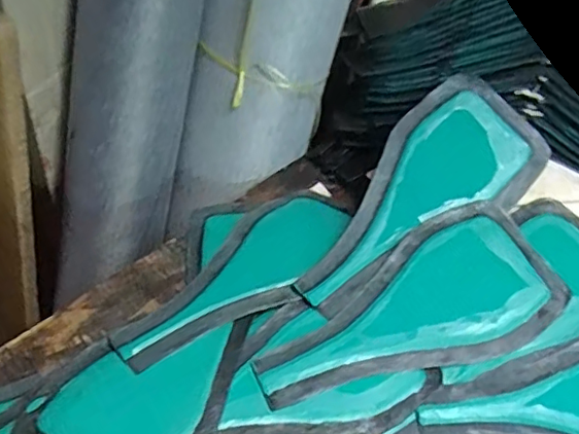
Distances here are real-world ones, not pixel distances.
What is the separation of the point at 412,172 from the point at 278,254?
120 millimetres

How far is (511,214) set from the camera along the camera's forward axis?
0.451 meters

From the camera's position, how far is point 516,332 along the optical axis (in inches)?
15.99

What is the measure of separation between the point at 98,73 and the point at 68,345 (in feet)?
0.736

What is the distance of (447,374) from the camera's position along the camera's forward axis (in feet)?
1.301

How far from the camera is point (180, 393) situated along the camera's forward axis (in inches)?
14.30

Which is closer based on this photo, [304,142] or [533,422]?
[533,422]

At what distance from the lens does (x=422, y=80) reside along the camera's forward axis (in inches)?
19.05

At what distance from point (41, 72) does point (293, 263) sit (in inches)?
11.98

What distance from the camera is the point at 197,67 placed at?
0.517 m

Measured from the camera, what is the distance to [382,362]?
0.397m

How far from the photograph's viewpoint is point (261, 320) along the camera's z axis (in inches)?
16.30

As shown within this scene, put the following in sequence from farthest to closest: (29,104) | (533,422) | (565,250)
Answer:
1. (29,104)
2. (565,250)
3. (533,422)

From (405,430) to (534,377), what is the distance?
92 millimetres

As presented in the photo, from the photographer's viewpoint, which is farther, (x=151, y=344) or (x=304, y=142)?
(x=304, y=142)

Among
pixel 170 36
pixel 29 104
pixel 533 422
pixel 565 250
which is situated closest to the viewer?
pixel 533 422

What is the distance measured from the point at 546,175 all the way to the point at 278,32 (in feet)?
0.772

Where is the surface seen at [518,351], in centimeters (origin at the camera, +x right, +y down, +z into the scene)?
(15.2, 8.9, 40.1)

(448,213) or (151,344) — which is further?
(448,213)

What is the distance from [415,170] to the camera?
462 millimetres

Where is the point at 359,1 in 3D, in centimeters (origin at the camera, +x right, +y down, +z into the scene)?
(6.4, -19.9, 55.8)

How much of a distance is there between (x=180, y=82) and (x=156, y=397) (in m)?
0.269

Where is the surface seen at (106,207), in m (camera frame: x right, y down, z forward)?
(-0.166, -0.009, 0.549)
